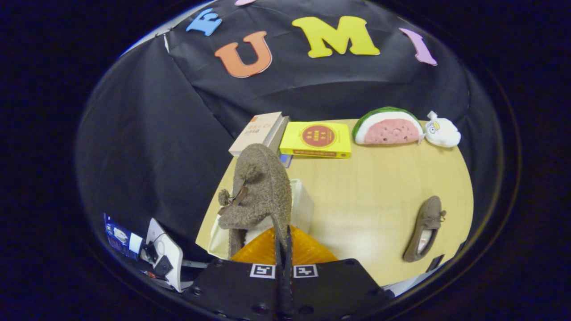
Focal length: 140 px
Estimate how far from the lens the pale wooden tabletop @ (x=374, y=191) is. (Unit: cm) 39 centimeters
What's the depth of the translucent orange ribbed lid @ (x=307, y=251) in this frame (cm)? 9 centimeters
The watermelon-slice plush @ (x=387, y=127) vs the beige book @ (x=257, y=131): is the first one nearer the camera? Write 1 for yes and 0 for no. 1
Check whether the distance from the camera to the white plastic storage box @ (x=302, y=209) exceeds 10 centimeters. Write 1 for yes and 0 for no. 1
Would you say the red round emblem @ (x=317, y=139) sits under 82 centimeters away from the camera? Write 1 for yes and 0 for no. 1
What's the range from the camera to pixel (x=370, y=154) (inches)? 19 inches
